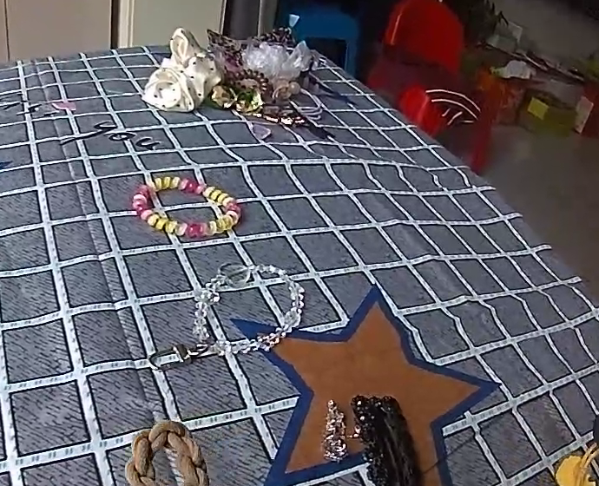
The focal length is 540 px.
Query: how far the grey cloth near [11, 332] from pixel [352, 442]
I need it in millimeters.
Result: 187 mm
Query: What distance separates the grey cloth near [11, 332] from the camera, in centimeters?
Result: 25.0 cm
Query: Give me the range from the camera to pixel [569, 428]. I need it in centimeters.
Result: 30.1 cm
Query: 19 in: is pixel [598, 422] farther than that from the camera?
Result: no
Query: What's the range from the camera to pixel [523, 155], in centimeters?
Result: 230.4 cm
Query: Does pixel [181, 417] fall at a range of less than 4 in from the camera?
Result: no
